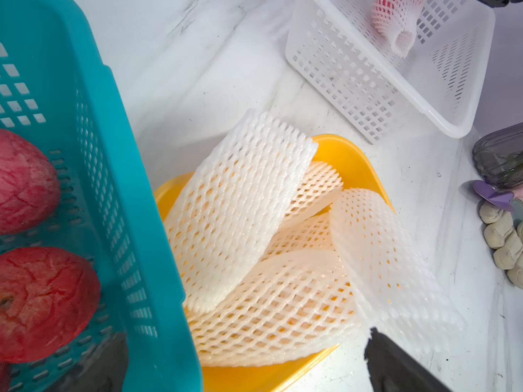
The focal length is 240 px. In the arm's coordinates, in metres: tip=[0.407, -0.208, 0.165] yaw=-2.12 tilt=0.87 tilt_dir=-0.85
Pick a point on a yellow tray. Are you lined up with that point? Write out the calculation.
Yellow tray: pixel (238, 388)
Going straight down, the gripper lands at: (209, 327)
Gap right in the image ~ 0.022 m
Gap up in the image ~ -0.038 m
Image right, in the arm's axes = (cos(yaw), sin(yaw)) = (cos(-2.12), sin(-2.12)) = (-0.522, -0.853)
Image up, in the arm's axes = (-sin(yaw), cos(yaw)) = (0.853, -0.522)
Move = gap right * image right + gap up * image up = 0.022 * (-0.522, -0.853) + (-0.038) * (0.853, -0.522) = (-0.044, 0.001) m
Goal = tip + move = (0.407, -0.208) + (-0.044, 0.001) = (0.363, -0.207) m
Distance to move = sqrt((-0.044)**2 + 0.001**2) = 0.044 m
Lined up (within 0.02 m)? 0.044 >= 0.02, so no
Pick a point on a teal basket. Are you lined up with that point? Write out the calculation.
Teal basket: pixel (9, 69)
Going straight down, the gripper lands at: (209, 327)
Gap right in the image ~ -0.151 m
Gap up in the image ~ 0.159 m
Image right, in the arm's axes = (cos(yaw), sin(yaw)) = (cos(-2.12), sin(-2.12)) = (-0.522, -0.853)
Image up, in the arm's axes = (-sin(yaw), cos(yaw)) = (0.853, -0.522)
Move = gap right * image right + gap up * image up = -0.151 * (-0.522, -0.853) + 0.159 * (0.853, -0.522) = (0.214, 0.046) m
Goal = tip + move = (0.407, -0.208) + (0.214, 0.046) = (0.621, -0.162) m
Distance to move = sqrt(0.214**2 + 0.046**2) = 0.219 m
Lined up (within 0.02 m)? 0.219 >= 0.02, so no
